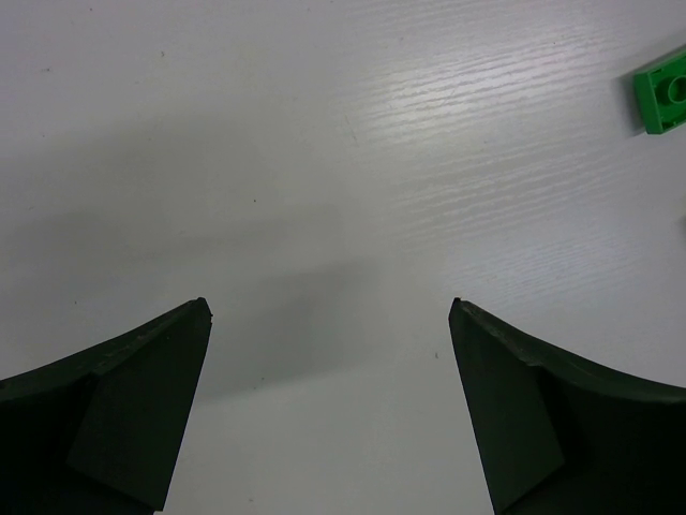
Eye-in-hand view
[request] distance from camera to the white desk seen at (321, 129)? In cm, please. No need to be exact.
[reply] 20 centimeters.
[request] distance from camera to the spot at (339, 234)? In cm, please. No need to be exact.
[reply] 22 centimeters.
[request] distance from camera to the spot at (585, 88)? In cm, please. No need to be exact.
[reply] 21 centimeters.
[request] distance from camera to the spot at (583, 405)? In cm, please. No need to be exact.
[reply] 7 centimeters.
